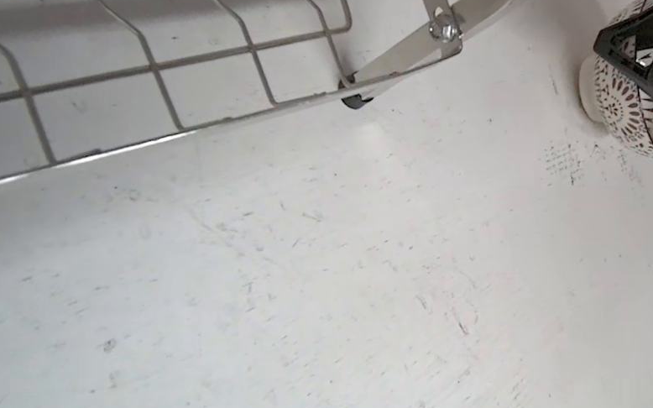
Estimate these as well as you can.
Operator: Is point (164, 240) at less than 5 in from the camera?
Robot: No.
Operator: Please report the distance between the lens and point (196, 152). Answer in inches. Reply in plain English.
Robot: Measured from the camera, point (196, 152) is 9.8 in away.
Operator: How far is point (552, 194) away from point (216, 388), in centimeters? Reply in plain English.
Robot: The segment joining point (552, 194) and point (216, 388) has a length of 24.4 cm.
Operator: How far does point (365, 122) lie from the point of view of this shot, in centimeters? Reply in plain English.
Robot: Point (365, 122) lies at roughly 29.4 cm from the camera.
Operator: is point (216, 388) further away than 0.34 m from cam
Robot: No.
